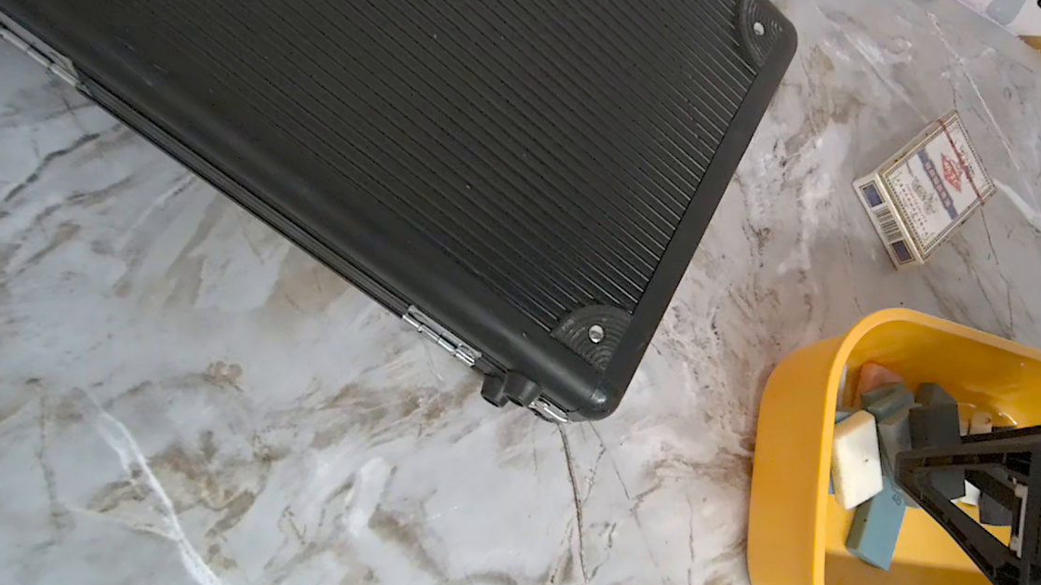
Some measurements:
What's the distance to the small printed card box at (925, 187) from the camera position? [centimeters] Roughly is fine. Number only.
38
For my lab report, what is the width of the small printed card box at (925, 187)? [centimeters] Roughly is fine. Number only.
6
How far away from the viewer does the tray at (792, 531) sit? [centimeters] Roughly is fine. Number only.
28
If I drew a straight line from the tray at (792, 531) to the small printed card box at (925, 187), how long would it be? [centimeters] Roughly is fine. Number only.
22
